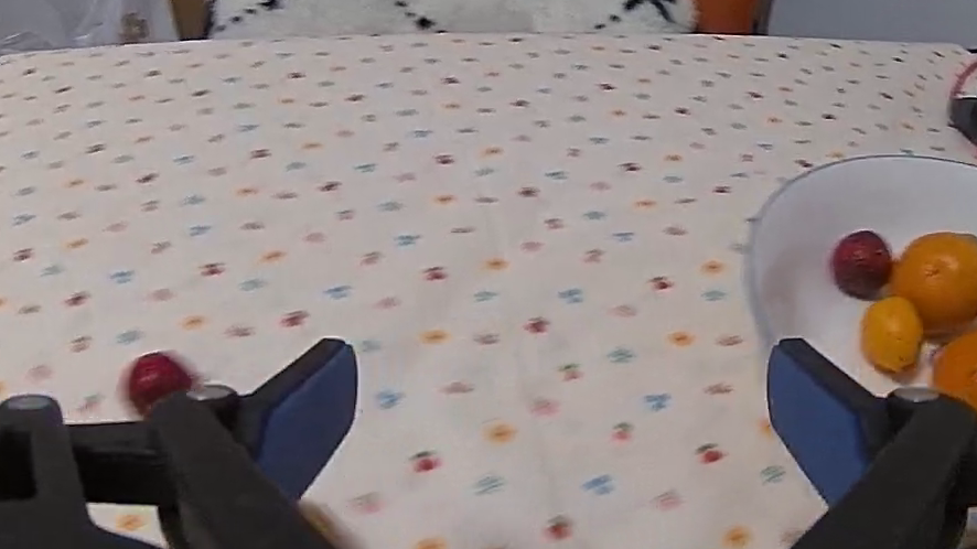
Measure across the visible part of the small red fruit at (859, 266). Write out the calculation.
Real span: about 2.6 cm
Endpoints: (846, 294), (876, 234)
Apparent span = sqrt((876 - 846)^2 + (294 - 234)^2) = 67 px
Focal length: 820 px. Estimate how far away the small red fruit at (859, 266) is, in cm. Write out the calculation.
Depth = focal length * real span / apparent span = 820 * 2.6 / 67 = 31.8 cm
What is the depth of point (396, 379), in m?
0.259
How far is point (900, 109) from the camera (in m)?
0.473
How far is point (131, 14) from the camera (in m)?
1.373
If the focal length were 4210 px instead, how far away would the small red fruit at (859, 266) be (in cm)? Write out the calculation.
Depth = focal length * real span / apparent span = 4210 * 2.6 / 67 = 163.4 cm
